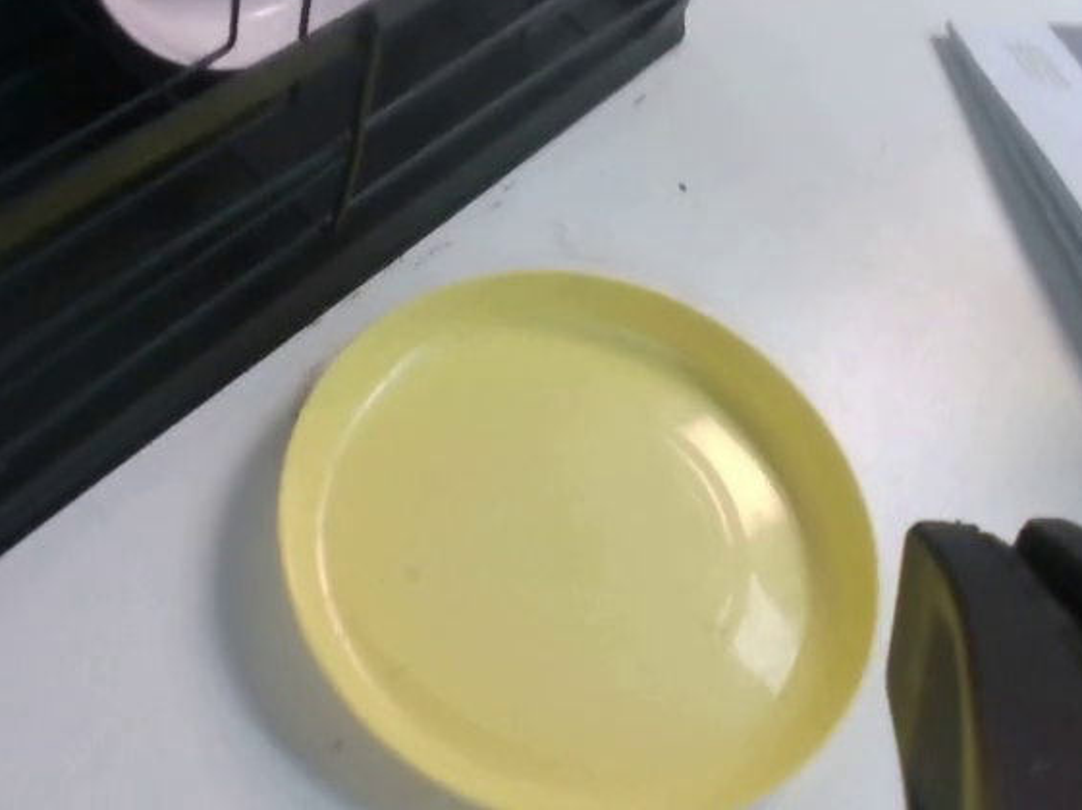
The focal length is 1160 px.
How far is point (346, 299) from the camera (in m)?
0.397
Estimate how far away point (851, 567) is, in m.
0.358
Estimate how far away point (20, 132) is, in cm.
38.8
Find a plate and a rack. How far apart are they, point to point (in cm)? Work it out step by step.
Plate: pixel (573, 531), depth ≈ 35.8 cm
Rack: pixel (228, 270), depth ≈ 37.6 cm
Offset in the image plane ≈ 13.7 cm
Depth offset = 37.6 - 35.8 = 1.8 cm
Total distance = √(offset in the image plane² + depth offset²) = √(13.7² + 1.8²) = 13.8 cm
